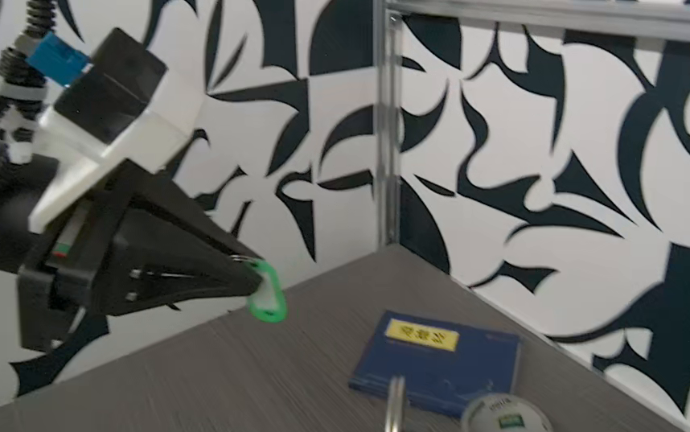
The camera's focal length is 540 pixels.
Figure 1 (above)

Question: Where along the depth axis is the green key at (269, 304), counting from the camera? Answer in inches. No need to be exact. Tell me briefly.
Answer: 13 inches or so.

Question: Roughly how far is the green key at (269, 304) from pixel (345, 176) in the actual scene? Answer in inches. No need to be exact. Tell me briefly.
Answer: They're about 25 inches apart.

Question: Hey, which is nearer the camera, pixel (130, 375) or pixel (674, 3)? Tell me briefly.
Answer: Pixel (674, 3) is the nearer one.

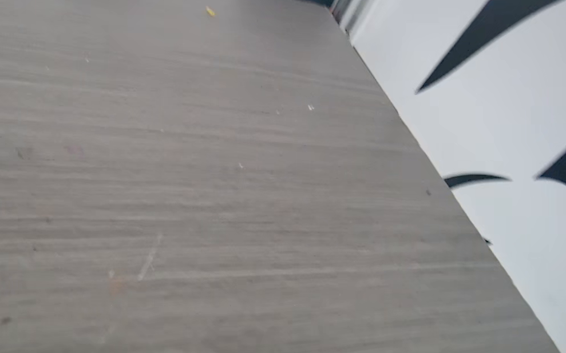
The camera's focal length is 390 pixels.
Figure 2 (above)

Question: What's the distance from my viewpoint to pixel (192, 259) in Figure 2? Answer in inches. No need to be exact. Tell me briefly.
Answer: 7 inches, roughly.

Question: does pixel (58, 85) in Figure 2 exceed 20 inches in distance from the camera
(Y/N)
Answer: N

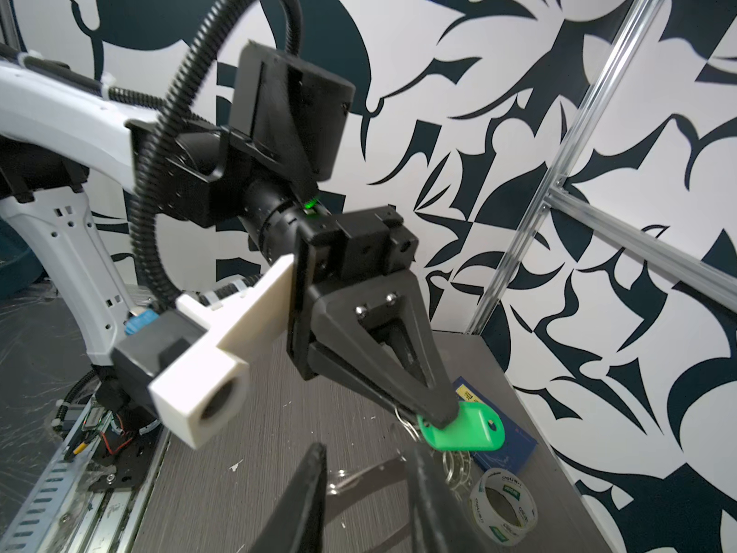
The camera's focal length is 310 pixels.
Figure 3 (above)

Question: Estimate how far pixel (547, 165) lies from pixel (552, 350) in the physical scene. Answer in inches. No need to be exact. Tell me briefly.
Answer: Roughly 16 inches in a straight line.

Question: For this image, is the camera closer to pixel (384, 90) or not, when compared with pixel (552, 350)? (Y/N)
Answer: Y

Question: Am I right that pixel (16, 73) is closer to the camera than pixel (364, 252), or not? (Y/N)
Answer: N

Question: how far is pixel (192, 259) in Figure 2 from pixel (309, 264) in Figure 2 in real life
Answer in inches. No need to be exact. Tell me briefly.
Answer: Just about 3 inches.

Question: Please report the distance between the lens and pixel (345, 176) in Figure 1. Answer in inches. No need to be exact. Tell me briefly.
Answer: Its depth is about 37 inches.

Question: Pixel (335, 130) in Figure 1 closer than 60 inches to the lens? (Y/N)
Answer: Y

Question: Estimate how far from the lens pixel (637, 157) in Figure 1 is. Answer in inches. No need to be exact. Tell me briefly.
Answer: The depth is 23 inches.

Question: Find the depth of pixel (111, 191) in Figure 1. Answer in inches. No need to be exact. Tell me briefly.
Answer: I'd say 11 inches.

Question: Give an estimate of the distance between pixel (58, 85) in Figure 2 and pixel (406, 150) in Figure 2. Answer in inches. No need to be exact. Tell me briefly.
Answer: About 11 inches.

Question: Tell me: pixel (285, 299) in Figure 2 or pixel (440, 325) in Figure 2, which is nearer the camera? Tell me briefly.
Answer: Pixel (285, 299) in Figure 2 is closer to the camera.

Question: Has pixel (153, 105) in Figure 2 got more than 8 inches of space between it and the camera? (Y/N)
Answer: Y

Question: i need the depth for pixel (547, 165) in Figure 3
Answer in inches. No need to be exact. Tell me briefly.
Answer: Somewhere near 29 inches.

